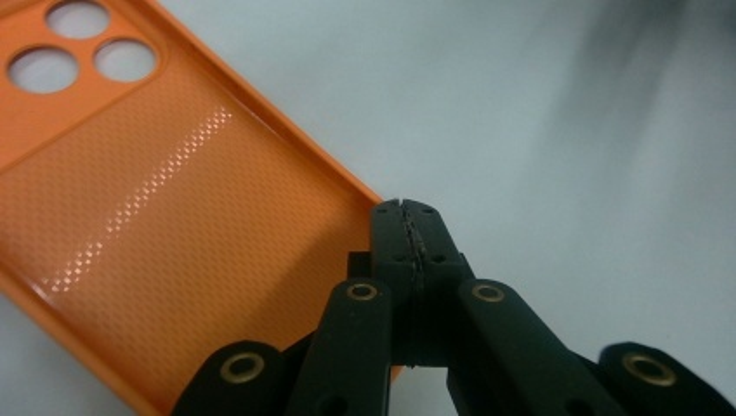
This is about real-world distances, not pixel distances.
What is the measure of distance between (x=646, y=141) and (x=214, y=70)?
174 millimetres

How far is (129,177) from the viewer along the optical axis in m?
0.09

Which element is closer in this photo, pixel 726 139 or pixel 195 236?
pixel 195 236

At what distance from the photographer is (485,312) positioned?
0.06 m

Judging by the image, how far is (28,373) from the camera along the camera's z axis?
8.2 cm

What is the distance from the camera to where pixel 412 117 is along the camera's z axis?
0.439 feet

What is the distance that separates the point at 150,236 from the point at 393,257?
0.179 ft

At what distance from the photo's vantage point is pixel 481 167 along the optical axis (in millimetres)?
134

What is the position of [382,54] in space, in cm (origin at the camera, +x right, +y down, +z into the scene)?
(0.6, -5.7, 14.1)

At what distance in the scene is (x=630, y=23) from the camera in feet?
0.63

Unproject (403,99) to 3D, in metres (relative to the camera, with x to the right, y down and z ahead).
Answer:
(0.014, -0.039, 0.136)

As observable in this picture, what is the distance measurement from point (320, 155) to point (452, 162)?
0.05m

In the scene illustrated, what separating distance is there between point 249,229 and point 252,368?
4.1cm

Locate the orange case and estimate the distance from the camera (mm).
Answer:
(174,208), 87 mm

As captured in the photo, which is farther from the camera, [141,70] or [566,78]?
[566,78]

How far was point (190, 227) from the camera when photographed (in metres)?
0.09

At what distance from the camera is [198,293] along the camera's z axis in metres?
0.08

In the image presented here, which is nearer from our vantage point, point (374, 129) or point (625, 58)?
point (374, 129)
